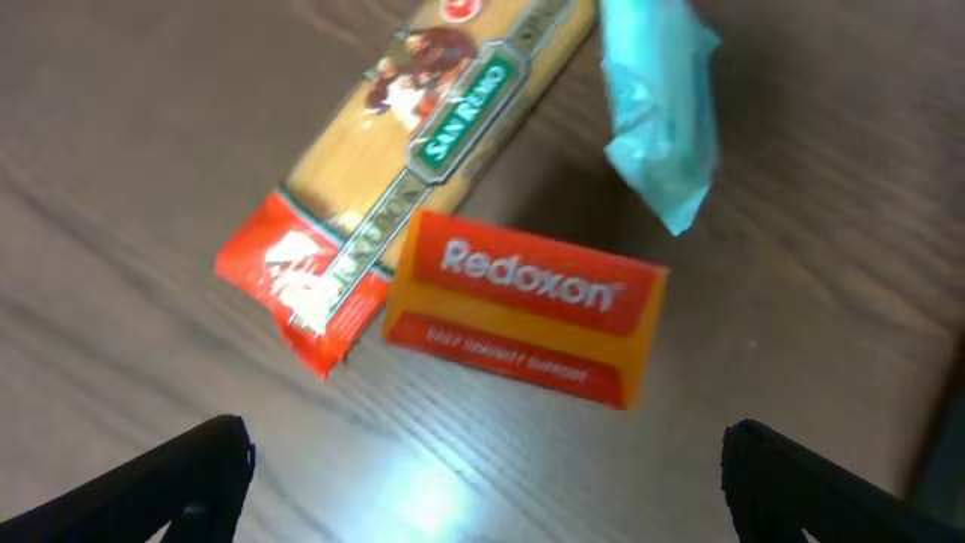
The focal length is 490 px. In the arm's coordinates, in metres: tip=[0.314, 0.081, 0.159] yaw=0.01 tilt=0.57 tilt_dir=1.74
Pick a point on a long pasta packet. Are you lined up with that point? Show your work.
Long pasta packet: pixel (409, 168)
Where the gripper would land: (516, 367)
Error right in the picture ~ -0.053 m
Error up in the picture ~ 0.103 m
Picture right, in the arm's axes = (cos(yaw), sin(yaw)) = (cos(0.01), sin(0.01)) = (1.000, 0.010)
Picture up, in the arm's axes = (-sin(yaw), cos(yaw)) = (-0.010, 1.000)
Move = error right * picture right + error up * picture up = -0.053 * (1.000, 0.010) + 0.103 * (-0.010, 1.000) = (-0.054, 0.102) m
Goal = tip + move = (0.314, 0.081) + (-0.054, 0.102) = (0.260, 0.183) m
Distance to move = sqrt((-0.054)**2 + 0.102**2) = 0.115 m
Lined up (within 0.02 m)? 0.115 >= 0.02, so no
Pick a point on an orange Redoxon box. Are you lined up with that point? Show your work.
Orange Redoxon box: pixel (528, 308)
Where the gripper would land: (516, 367)
Error right in the picture ~ 0.009 m
Error up in the picture ~ 0.028 m
Picture right, in the arm's axes = (cos(yaw), sin(yaw)) = (cos(0.01), sin(0.01)) = (1.000, 0.010)
Picture up, in the arm's axes = (-sin(yaw), cos(yaw)) = (-0.010, 1.000)
Move = error right * picture right + error up * picture up = 0.009 * (1.000, 0.010) + 0.028 * (-0.010, 1.000) = (0.009, 0.028) m
Goal = tip + move = (0.314, 0.081) + (0.009, 0.028) = (0.323, 0.109) m
Distance to move = sqrt(0.009**2 + 0.028**2) = 0.029 m
Lined up (within 0.02 m)? 0.029 >= 0.02, so no
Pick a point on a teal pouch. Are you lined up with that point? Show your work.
Teal pouch: pixel (662, 106)
Where the gripper would land: (516, 367)
Error right in the picture ~ 0.066 m
Error up in the picture ~ 0.117 m
Picture right, in the arm's axes = (cos(yaw), sin(yaw)) = (cos(0.01), sin(0.01)) = (1.000, 0.010)
Picture up, in the arm's axes = (-sin(yaw), cos(yaw)) = (-0.010, 1.000)
Move = error right * picture right + error up * picture up = 0.066 * (1.000, 0.010) + 0.117 * (-0.010, 1.000) = (0.065, 0.118) m
Goal = tip + move = (0.314, 0.081) + (0.065, 0.118) = (0.379, 0.199) m
Distance to move = sqrt(0.065**2 + 0.118**2) = 0.135 m
Lined up (within 0.02 m)? 0.135 >= 0.02, so no
